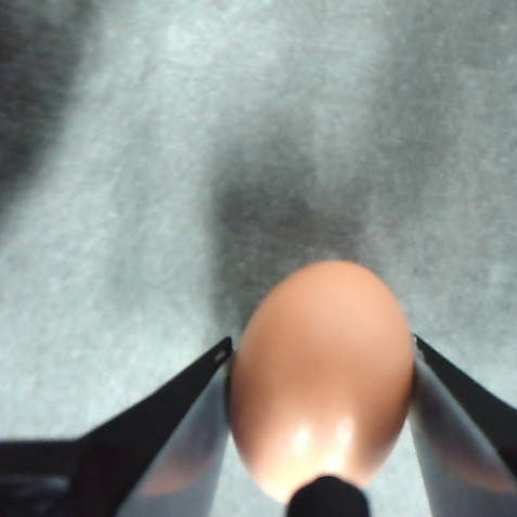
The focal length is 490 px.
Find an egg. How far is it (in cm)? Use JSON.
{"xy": [323, 364], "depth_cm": 9.7}
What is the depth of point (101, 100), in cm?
13.1
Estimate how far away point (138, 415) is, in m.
0.09
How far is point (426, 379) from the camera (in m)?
0.11
